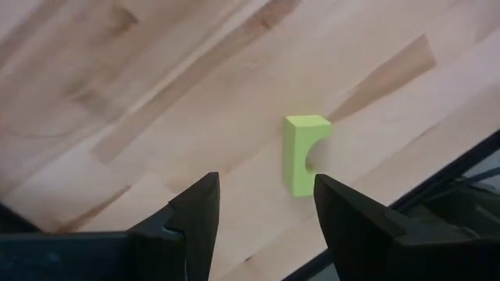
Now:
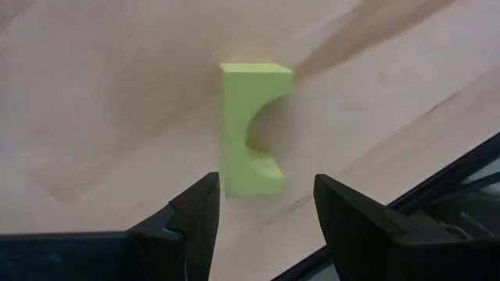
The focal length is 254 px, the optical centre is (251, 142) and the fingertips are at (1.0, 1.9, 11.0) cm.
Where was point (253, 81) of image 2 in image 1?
[311, 131]
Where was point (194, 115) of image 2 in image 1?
[267, 147]
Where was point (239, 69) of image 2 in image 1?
[301, 124]
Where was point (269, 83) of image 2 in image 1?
[319, 132]
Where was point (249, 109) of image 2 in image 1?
[308, 146]
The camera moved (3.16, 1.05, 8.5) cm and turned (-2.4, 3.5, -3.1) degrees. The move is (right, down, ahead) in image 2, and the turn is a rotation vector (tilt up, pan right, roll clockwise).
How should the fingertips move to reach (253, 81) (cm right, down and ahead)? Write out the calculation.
Match in image 1: (311, 131)
Lens distortion: small
Corrected for the turn = (311, 131) rotated by (2.4, -3.5, 3.1) degrees = (296, 123)
Shift in x = 296 - 253 = 43 px
Pixels from centre = 296 - 251 = 45 px
Depth = (focal length * move right - pixels from centre * move ahead) / shift = (254 * 3.16 - 45 * 8.5) / 43 = (802.64 - 382.5) / 43 = 420.14 / 43 = 9.8 cm
Right of the camera = (x - centre x) * depth / focal length = (253 - 251) * 9.8 / 254 = 0.1 cm
Down from the camera = (y - centre y) * depth / focal length = (81 - 142) * 9.8 / 254 = -2.4 cm
Offset = (right, down, depth) - fingertips = (0.1, -2.4, 9.8) - (1.0, 1.9, 11.0) = (-0.9, -4.3, -1.2) cm
Would closing now pinch that exact spot? no
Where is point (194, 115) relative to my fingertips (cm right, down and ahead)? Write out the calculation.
Match in image 1: (267, 147)
Lens distortion: small
Corrected for the turn = (267, 147) rotated by (2.4, -3.5, 3.1) degrees = (251, 137)
Shift in x = 251 - 194 = 57 px
Pixels from centre = 251 - 251 = 0 px
Depth = (focal length * move right - pixels from centre * move ahead) / shift = (254 * 3.16 - 0 * 8.5) / 57 = (802.64 - 0) / 57 = 802.64 / 57 = 14.1 cm
Right of the camera = (x - centre x) * depth / focal length = (194 - 251) * 14.1 / 254 = -3.2 cm
Down from the camera = (y - centre y) * depth / focal length = (115 - 142) * 14.1 / 254 = -1.5 cm
Offset = (right, down, depth) - fingertips = (-3.2, -1.5, 14.1) - (1.0, 1.9, 11.0) = (-4.2, -3.4, 3.1) cm
Would closing now pinch that exact spot? no
